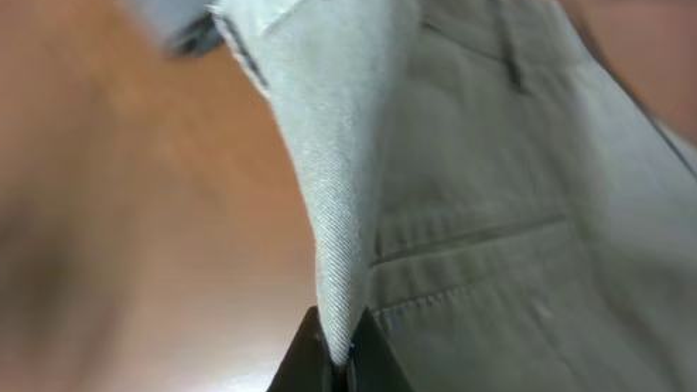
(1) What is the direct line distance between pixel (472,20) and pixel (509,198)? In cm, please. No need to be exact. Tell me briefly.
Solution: The distance separating pixel (472,20) and pixel (509,198) is roughly 12 cm.
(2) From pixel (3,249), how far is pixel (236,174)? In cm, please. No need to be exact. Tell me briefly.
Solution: From pixel (3,249) to pixel (236,174) it is 19 cm.
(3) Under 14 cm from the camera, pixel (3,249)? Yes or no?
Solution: No.
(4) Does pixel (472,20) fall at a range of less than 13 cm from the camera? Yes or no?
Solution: No.
